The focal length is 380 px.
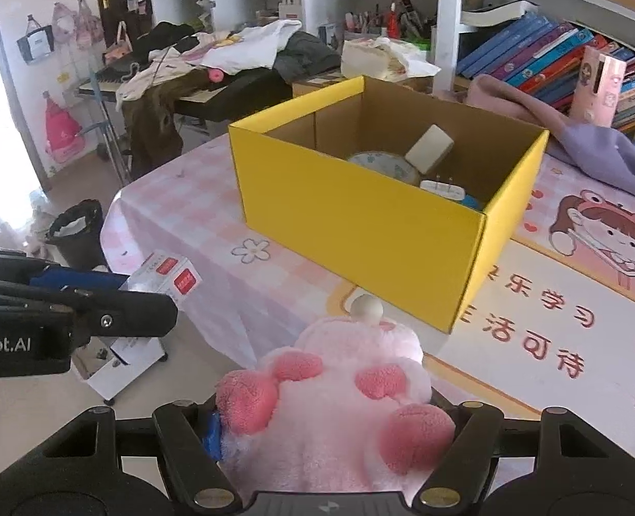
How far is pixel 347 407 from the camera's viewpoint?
9.7cm

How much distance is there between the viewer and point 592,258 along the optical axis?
0.35 meters

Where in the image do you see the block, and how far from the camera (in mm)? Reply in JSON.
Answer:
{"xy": [428, 147], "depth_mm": 389}

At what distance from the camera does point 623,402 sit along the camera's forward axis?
22.4 cm

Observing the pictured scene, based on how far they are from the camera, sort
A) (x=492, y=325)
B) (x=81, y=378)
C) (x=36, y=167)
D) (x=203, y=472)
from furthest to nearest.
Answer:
1. (x=36, y=167)
2. (x=81, y=378)
3. (x=492, y=325)
4. (x=203, y=472)

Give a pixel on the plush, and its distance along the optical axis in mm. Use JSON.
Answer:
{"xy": [339, 410], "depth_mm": 96}

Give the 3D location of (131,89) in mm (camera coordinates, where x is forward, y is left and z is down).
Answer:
(813, 459, -429)

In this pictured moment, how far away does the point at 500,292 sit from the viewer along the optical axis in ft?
1.05

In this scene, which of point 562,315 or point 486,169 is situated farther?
point 486,169

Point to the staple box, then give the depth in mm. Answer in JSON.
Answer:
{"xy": [167, 276], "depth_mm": 169}

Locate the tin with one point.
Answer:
(383,166)

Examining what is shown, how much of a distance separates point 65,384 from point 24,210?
1.55 meters

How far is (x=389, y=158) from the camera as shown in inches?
16.73

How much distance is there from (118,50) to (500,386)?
8.017 ft

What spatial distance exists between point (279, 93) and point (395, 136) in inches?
17.72

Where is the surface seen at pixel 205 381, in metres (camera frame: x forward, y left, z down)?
(1.059, 0.333, 0.358)

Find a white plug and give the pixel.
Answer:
(442, 190)

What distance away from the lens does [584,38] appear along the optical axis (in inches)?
19.57

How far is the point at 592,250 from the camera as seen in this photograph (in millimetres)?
363

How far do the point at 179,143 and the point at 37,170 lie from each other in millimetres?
1976

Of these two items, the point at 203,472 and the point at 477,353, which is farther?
the point at 477,353

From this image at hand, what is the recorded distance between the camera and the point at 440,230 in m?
0.24
